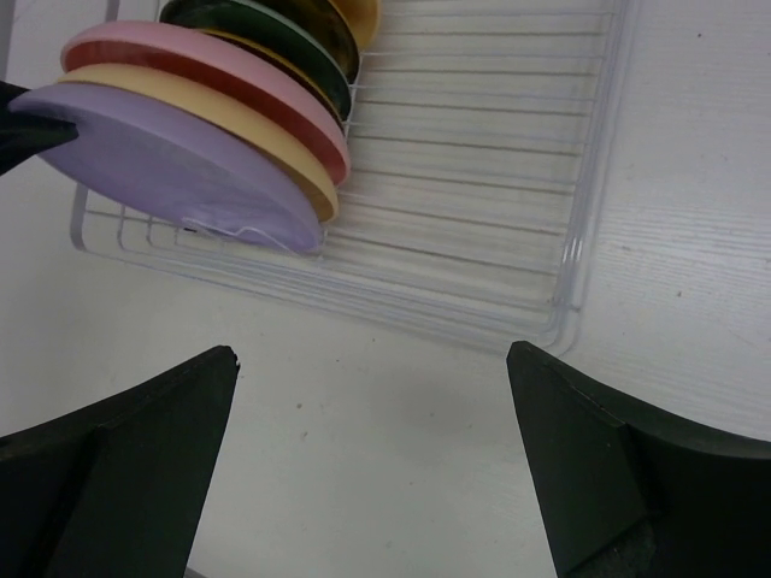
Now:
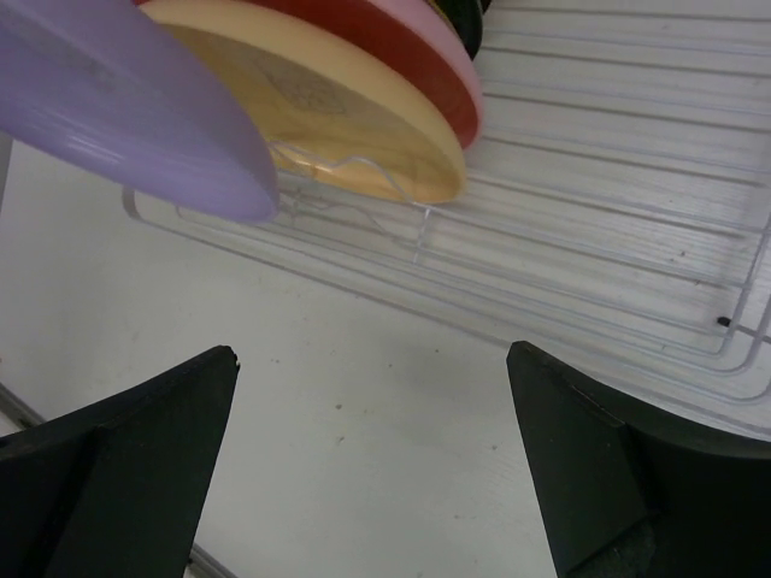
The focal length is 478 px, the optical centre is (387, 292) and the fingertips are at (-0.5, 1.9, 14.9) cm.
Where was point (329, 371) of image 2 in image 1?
[286, 375]
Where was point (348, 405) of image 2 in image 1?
[307, 403]
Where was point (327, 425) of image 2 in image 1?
[290, 424]
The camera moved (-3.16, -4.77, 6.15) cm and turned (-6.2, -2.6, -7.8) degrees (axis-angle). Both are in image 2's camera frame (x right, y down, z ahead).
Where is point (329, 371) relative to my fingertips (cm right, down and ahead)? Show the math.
In image 1: (286, 375)
Lens distortion: small
Without the rotation = (286, 375) rotated by (6.2, 2.6, 7.8) degrees = (303, 309)
Parallax in y = 309 - 371 = -62 px
Pixels from centre = 309 - 292 = 17 px
Depth = (focal length * move down - pixels from centre * move ahead) / parallax = (478 * (-4.77) - 17 * 6.15) / (-62) = (-2280.06 - 104.55) / (-62) = -2384.61 / (-62) = 38.5 cm
Right of the camera = (x - centre x) * depth / focal length = (329 - 387) * 38.5 / 478 = -4.7 cm
Down from the camera = (y - centre y) * depth / focal length = (371 - 292) * 38.5 / 478 = 6.4 cm
From the fingertips = (right, down, depth) - fingertips = (-4.7, 6.4, 38.5) - (-0.5, 1.9, 14.9) = (-4.2, 4.5, 23.6) cm
Is that point where the fingertips would close? no
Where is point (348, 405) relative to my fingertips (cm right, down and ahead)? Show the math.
In image 1: (307, 403)
Lens distortion: small
Without the rotation = (307, 403) rotated by (6.2, 2.6, 7.8) degrees = (320, 339)
Parallax in y = 339 - 405 = -66 px
Pixels from centre = 339 - 292 = 47 px
Depth = (focal length * move down - pixels from centre * move ahead) / parallax = (478 * (-4.77) - 47 * 6.15) / (-66) = (-2280.06 - 289.05) / (-66) = -2569.11 / (-66) = 38.9 cm
Right of the camera = (x - centre x) * depth / focal length = (348 - 387) * 38.9 / 478 = -3.2 cm
Down from the camera = (y - centre y) * depth / focal length = (405 - 292) * 38.9 / 478 = 9.2 cm
From the fingertips = (right, down, depth) - fingertips = (-3.2, 9.2, 38.9) - (-0.5, 1.9, 14.9) = (-2.7, 7.3, 24.0) cm
Is that point where the fingertips would close? no
